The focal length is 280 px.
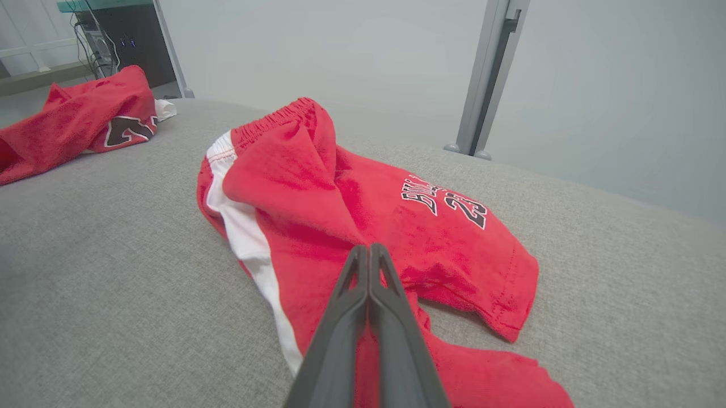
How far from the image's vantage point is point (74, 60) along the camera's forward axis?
6.273ft

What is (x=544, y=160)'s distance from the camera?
0.59m

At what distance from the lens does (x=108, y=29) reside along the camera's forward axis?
4.520ft

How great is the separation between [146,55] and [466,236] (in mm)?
2171

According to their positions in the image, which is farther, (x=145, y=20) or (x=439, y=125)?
(x=145, y=20)

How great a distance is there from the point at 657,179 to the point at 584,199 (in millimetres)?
407

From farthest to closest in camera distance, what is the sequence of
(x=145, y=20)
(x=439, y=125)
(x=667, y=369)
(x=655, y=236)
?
(x=145, y=20)
(x=439, y=125)
(x=655, y=236)
(x=667, y=369)

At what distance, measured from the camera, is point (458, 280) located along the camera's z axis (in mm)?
154

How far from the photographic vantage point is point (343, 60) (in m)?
0.67

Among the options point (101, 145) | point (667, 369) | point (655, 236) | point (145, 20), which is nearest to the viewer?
point (667, 369)

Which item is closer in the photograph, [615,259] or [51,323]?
[51,323]

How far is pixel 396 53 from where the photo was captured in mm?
608

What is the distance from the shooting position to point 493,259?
0.542ft

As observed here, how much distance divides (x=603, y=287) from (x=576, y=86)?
48.4cm

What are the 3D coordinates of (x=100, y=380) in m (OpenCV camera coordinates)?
(-0.133, 0.079, 0.135)

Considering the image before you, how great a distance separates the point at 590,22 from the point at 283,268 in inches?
24.41

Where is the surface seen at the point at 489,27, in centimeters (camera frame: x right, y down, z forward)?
(23.6, -36.8, 51.0)

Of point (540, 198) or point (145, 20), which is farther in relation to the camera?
point (145, 20)

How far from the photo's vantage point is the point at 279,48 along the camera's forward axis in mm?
735

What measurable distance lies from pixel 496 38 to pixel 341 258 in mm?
597

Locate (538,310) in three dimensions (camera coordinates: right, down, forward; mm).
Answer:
(105, 51, 165)

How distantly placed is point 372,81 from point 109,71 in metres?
1.70

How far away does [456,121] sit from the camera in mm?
631
